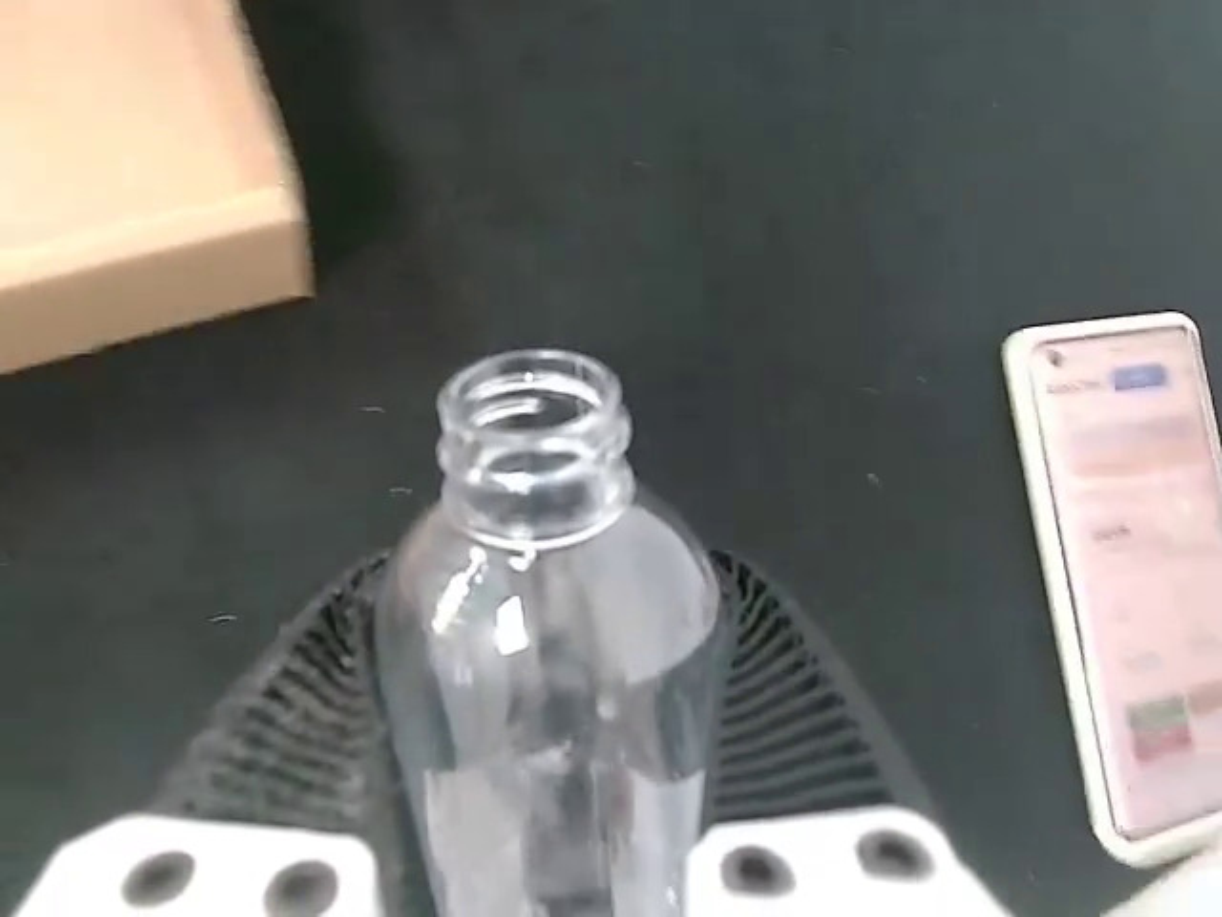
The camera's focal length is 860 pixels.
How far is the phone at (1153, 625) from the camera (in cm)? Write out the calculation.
Real span: about 16.5 cm
Edge pixels: (1096, 320), (1196, 848)
Span in the image = sqrt((1196 - 1096)^2 + (848 - 320)^2) = 537 px
Distance = focal length * real span / span in the image = 860 * 16.5 / 537 = 26.4 cm
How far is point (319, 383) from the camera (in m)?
0.218
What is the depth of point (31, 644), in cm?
19.7
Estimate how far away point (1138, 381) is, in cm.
27.5
